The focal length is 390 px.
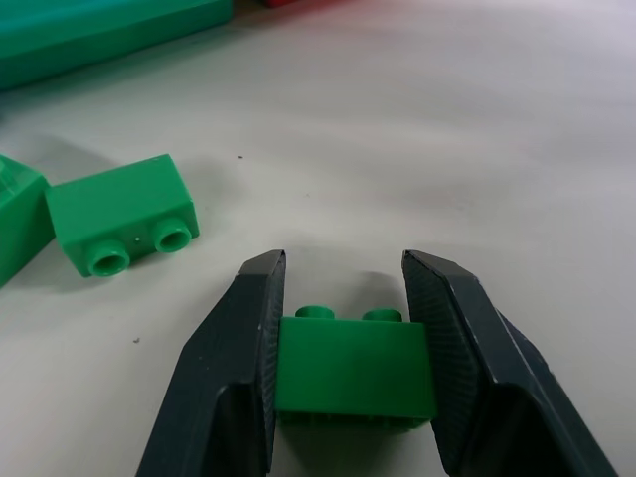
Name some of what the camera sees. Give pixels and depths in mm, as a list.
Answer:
- small green block [353, 362]: 79 mm

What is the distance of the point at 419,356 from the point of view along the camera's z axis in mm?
80

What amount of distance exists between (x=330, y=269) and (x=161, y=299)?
0.045 metres

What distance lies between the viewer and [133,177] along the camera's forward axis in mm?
105

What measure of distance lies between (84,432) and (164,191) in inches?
2.29

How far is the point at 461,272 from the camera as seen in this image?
0.082 meters

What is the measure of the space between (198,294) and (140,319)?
0.015 metres

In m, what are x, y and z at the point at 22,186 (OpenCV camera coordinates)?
(-0.073, -0.013, 0.096)

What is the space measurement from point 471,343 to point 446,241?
0.056 metres

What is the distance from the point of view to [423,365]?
0.078m

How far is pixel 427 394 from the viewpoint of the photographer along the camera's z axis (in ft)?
0.247

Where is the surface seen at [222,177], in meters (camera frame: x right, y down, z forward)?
(-0.031, -0.020, 0.127)

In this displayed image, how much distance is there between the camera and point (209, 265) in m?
0.107

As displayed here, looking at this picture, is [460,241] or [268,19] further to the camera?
[268,19]

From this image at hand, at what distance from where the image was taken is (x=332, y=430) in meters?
0.077

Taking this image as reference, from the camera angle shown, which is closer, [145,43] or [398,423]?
[398,423]

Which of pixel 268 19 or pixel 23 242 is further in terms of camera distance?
pixel 268 19

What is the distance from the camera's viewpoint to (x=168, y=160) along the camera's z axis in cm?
10.9
